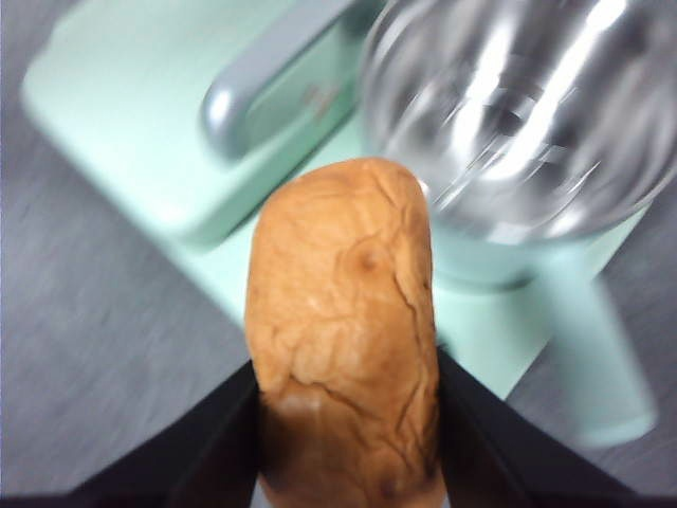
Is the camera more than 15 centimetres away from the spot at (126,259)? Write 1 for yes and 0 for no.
1
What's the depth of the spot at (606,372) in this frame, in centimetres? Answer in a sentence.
From where the picture was taken, the spot at (606,372) is about 20.4 centimetres away.
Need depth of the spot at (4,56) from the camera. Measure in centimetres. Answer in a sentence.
Seen from the camera, the spot at (4,56) lies at a depth of 42.4 centimetres.
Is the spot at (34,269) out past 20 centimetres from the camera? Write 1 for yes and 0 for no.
1
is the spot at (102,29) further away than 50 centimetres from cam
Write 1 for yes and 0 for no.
0
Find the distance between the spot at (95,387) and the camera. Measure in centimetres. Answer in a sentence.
In this image, the depth of the spot at (95,387) is roughly 32.6 centimetres.
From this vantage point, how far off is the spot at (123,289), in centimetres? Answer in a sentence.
Measured from the camera, the spot at (123,289) is 34.9 centimetres away.
